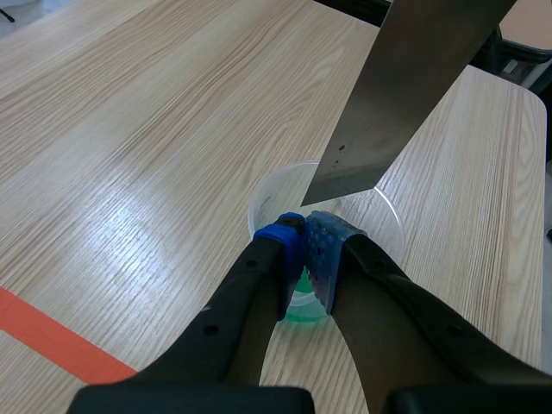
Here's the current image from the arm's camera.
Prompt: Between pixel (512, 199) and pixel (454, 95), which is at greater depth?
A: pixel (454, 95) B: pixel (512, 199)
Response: A

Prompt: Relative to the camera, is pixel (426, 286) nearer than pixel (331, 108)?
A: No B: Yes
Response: B

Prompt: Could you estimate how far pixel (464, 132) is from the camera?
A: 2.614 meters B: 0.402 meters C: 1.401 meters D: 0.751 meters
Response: B

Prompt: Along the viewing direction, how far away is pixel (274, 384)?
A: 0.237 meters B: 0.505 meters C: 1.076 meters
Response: A

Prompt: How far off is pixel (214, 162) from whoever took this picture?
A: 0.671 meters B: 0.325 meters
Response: B

